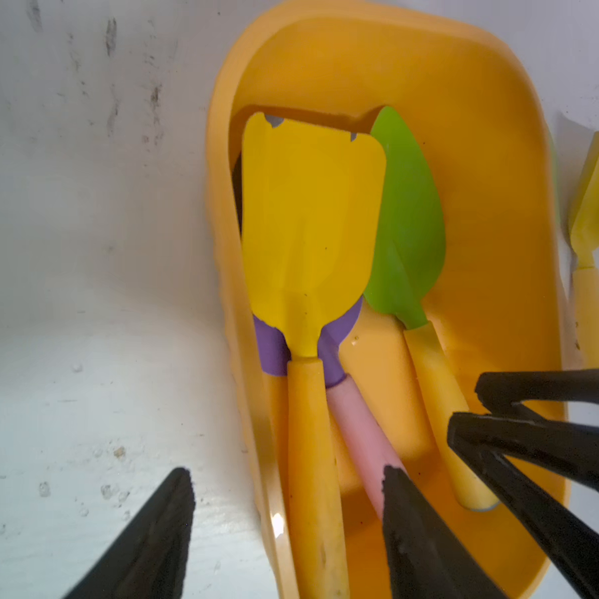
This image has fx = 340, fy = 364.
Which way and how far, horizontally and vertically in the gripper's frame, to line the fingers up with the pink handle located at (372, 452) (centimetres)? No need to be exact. Right by 4 cm, down by 5 cm.
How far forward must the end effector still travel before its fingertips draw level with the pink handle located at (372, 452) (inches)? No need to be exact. 2 in.
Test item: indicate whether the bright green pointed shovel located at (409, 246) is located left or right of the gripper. Right.
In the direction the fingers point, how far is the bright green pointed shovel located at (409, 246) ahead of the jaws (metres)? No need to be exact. 0.13 m.
